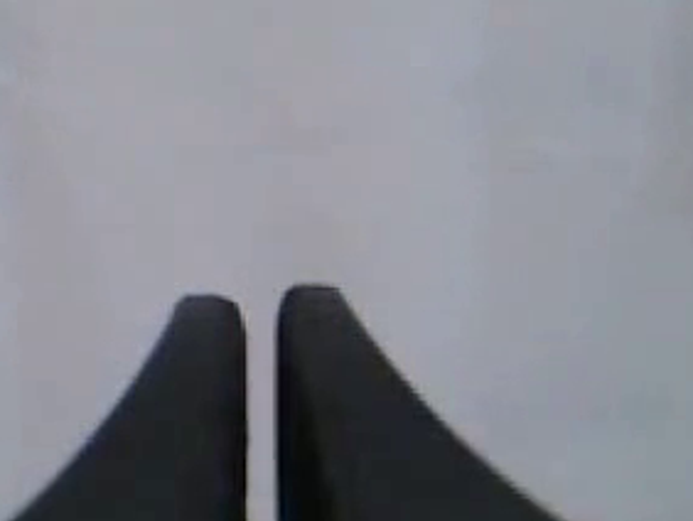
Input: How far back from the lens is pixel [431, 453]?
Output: The depth is 87 millimetres.
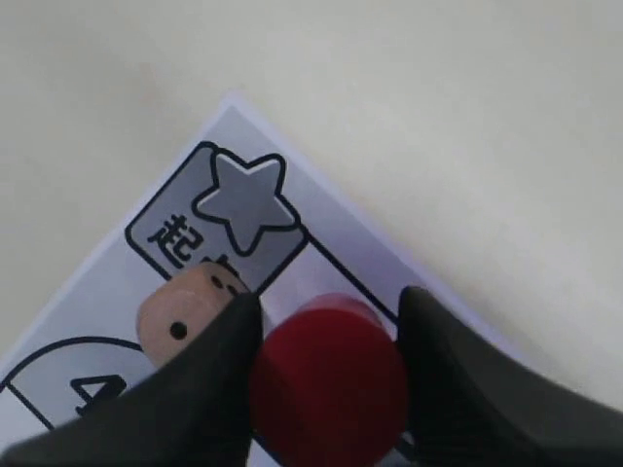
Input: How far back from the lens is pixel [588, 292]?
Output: The depth is 158 millimetres.
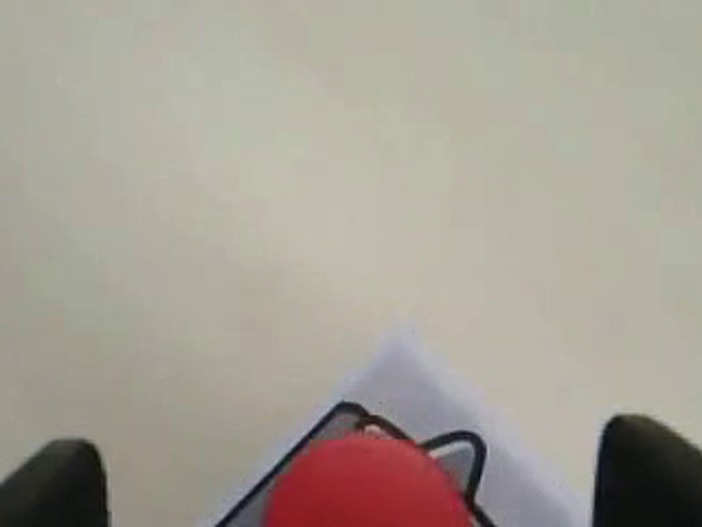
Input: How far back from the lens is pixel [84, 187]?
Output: The depth is 251 millimetres.
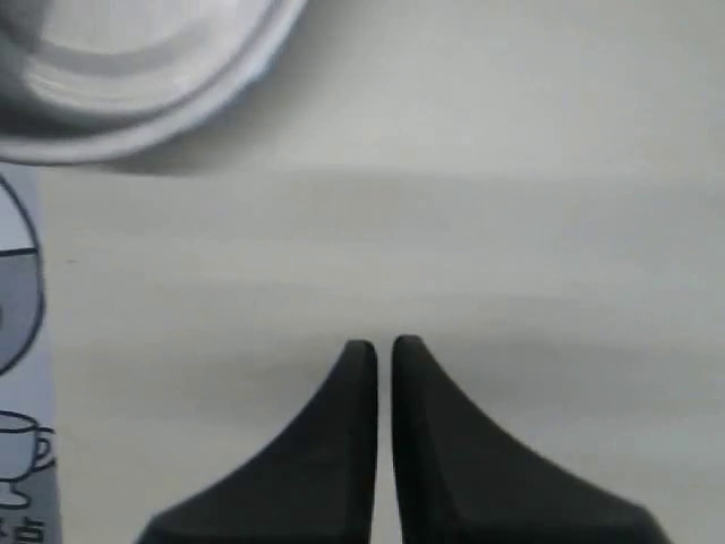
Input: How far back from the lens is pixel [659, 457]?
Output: The depth is 220 millimetres.
